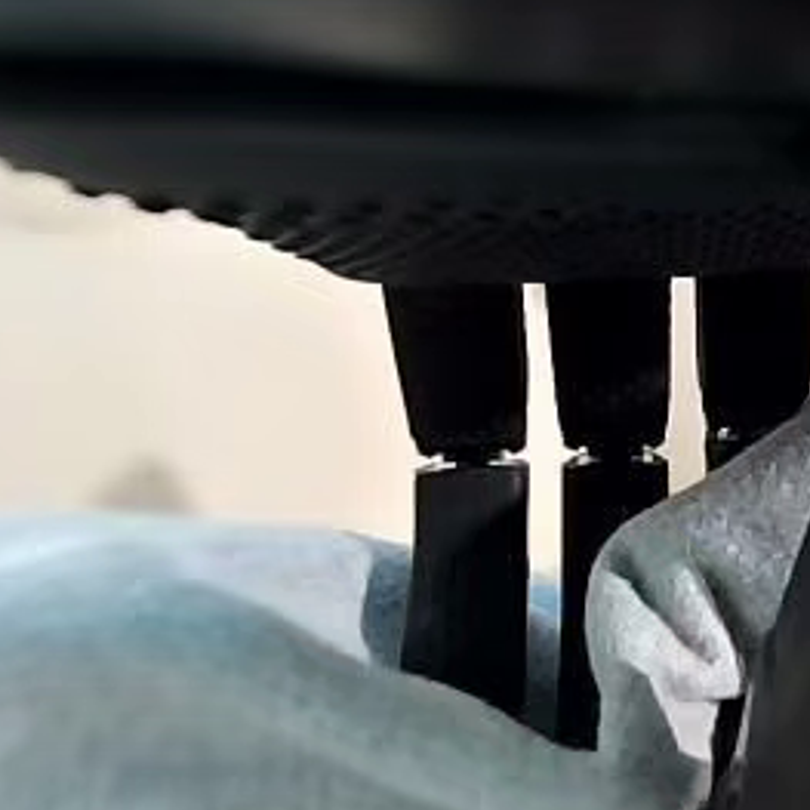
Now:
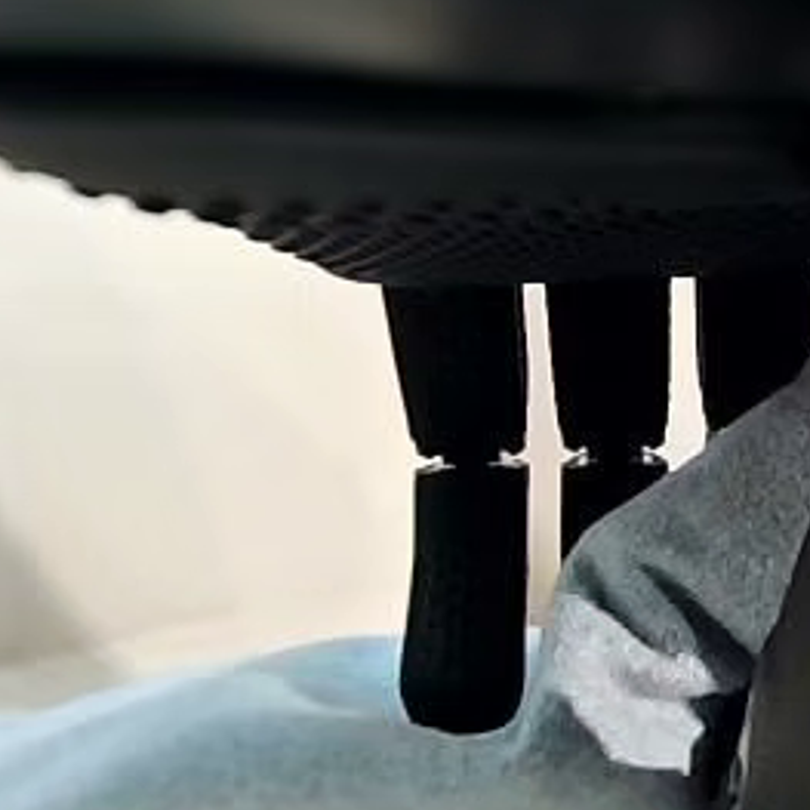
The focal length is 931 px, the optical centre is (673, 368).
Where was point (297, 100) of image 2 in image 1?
on the gripper
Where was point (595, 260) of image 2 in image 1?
on the gripper
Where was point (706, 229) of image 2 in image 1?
on the gripper
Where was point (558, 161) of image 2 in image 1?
on the gripper
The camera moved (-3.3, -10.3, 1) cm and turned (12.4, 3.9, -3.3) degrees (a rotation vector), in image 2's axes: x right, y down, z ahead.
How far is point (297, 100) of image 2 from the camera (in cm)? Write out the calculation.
In image 1: it moves with the camera, so can't triangulate
Depth by eye ≈ 6.0 cm
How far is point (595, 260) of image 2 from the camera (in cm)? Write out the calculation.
In image 1: it moves with the camera, so can't triangulate
Depth by eye ≈ 8.2 cm
